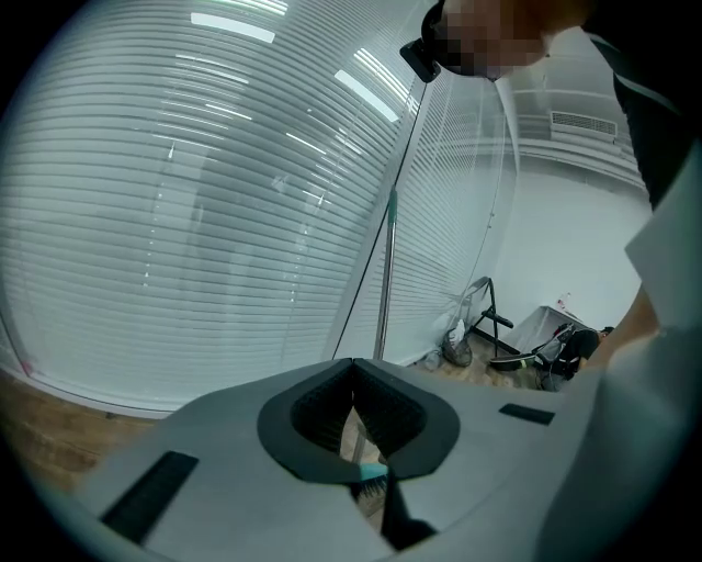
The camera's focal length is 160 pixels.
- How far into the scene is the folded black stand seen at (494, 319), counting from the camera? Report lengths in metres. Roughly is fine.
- about 1.46 m
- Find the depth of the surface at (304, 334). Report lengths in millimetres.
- about 415 mm
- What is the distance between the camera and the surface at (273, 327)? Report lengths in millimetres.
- about 357 mm
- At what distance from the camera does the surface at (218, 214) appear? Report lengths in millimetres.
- about 221 mm
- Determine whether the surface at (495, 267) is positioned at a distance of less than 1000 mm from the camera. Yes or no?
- no
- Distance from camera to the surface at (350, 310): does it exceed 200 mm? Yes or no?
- yes
